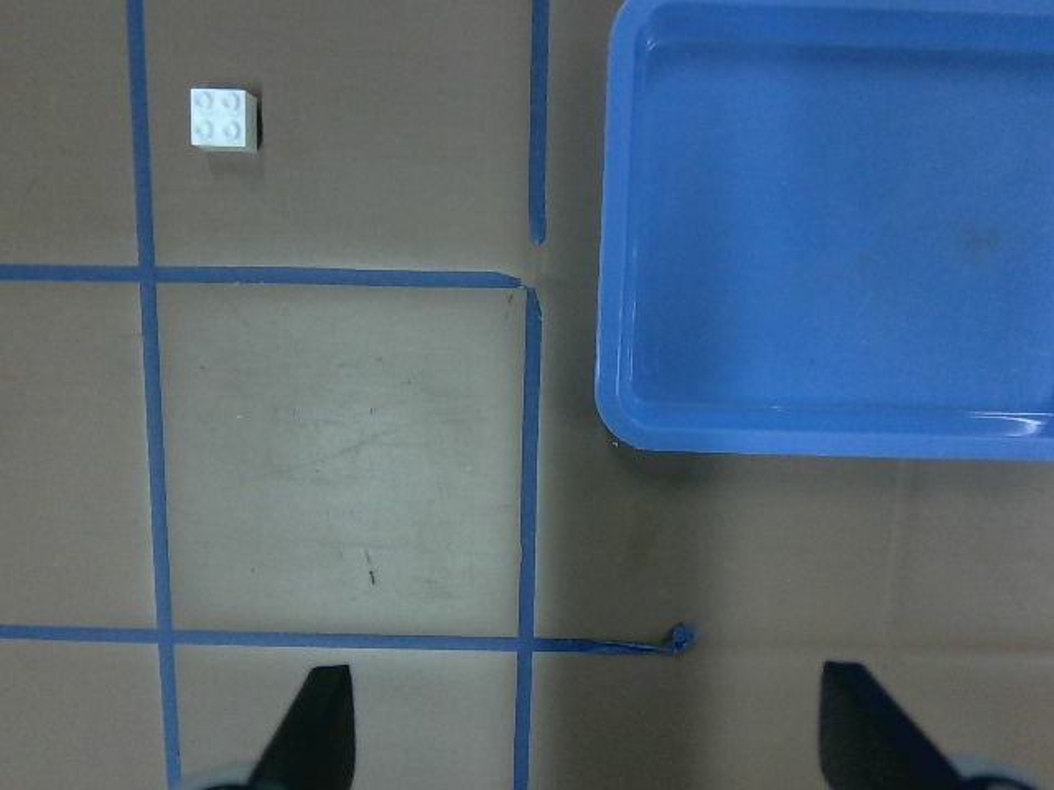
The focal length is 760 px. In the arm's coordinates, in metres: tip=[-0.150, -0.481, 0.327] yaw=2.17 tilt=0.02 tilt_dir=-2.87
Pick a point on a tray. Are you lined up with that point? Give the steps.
Tray: pixel (829, 242)
Going straight down, the gripper lands at: (551, 439)
Error right in the picture ≈ 0.172 m
Error up in the picture ≈ 0.120 m
Picture right, in the arm's axes = (cos(yaw), sin(yaw)) = (cos(2.17), sin(2.17)) = (-0.564, 0.826)
Picture up, in the arm's axes = (-sin(yaw), cos(yaw)) = (-0.826, -0.564)
Move = error right × picture right + error up × picture up = 0.172 × (-0.564, 0.826) + 0.120 × (-0.826, -0.564) = (-0.196, 0.074) m
New position = tip + move = (-0.150, -0.481) + (-0.196, 0.074) = (-0.346, -0.407) m
Distance to move = √((-0.196)² + 0.074²) = 0.210 m
Lined up (within 0.02 m)? 0.210 ≥ 0.02, so no
